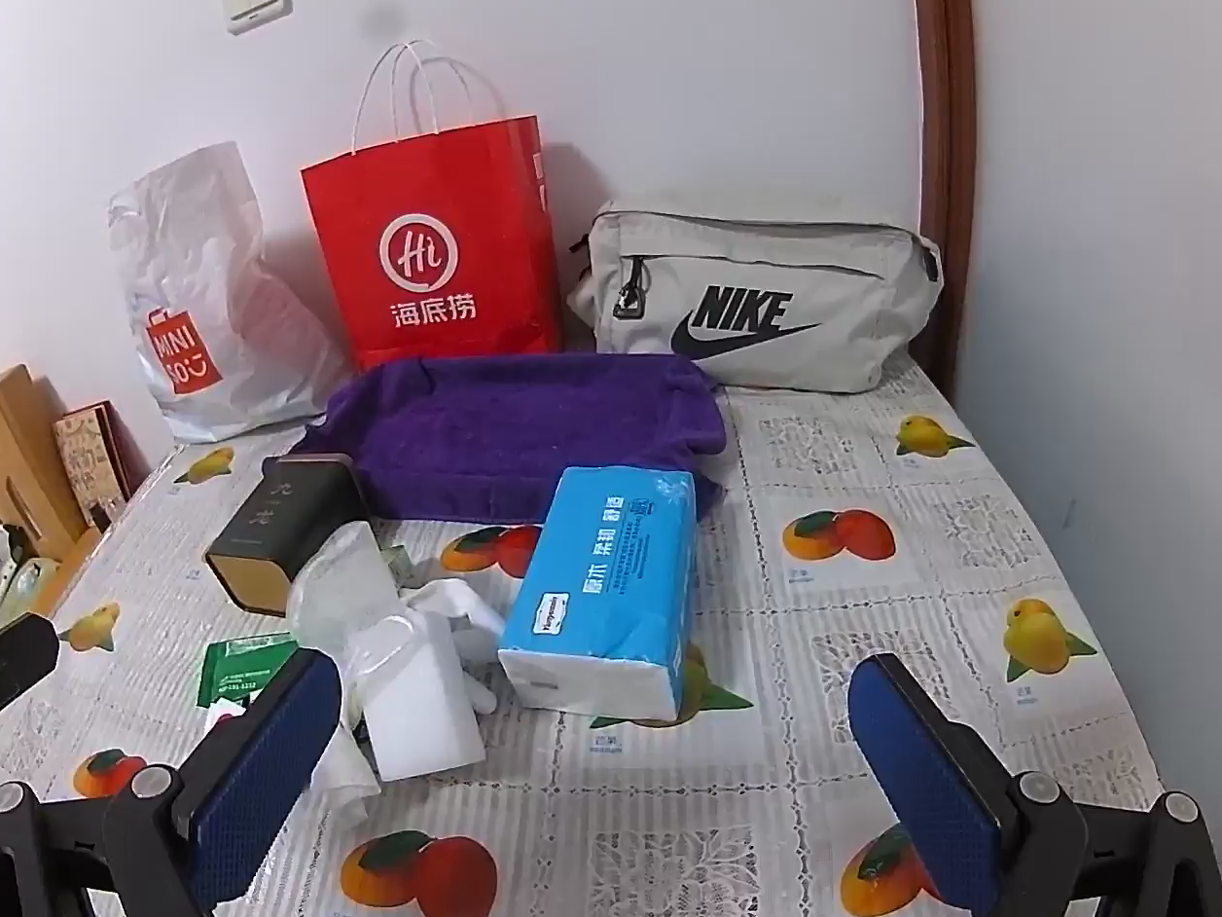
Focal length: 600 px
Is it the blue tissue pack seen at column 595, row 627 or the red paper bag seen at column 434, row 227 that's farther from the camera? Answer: The red paper bag lies farther out.
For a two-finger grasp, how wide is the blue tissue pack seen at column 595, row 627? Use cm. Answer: That'd be about 9.1 centimeters.
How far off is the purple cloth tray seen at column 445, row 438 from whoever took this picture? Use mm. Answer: I'd estimate 552 millimeters.
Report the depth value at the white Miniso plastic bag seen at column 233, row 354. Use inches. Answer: Around 21.0 inches.
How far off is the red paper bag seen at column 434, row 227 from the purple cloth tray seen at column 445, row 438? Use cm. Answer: Just about 21.0 centimeters.
